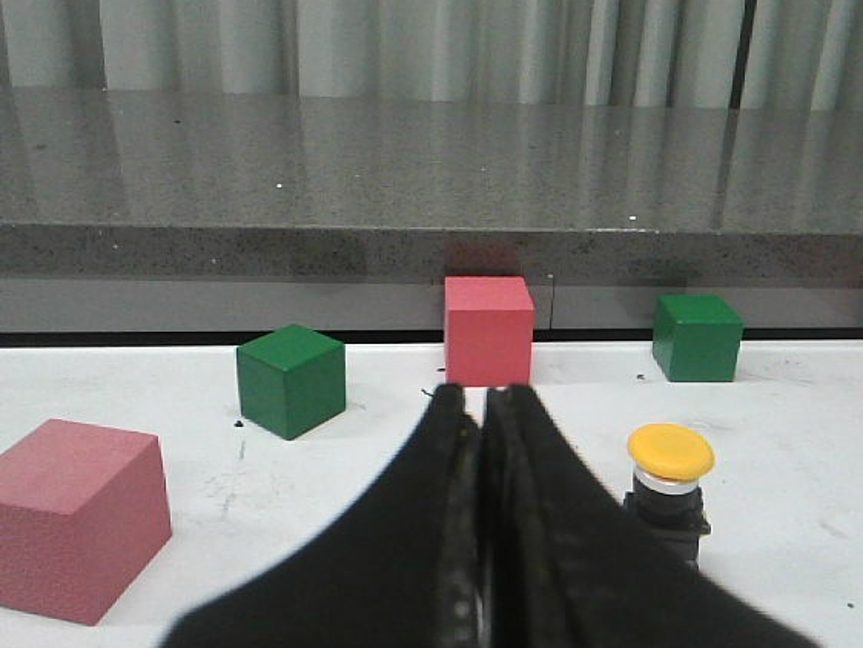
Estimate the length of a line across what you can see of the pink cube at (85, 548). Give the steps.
Actual size ≈ 8.9 cm
Opposite edges: (85, 424), (85, 624)
Size in pixels = 624 - 424 = 200 px
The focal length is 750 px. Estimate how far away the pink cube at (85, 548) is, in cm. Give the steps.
Distance from the camera = focal length × actual size / size in pixels = 750 × 8.9 / 200 = 33.4 cm
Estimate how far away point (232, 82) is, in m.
1.11
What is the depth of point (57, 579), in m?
0.32
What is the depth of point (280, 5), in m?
1.12
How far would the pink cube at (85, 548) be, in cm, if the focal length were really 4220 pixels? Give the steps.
Distance from the camera = focal length × actual size / size in pixels = 4220 × 8.9 / 200 = 187.8 cm
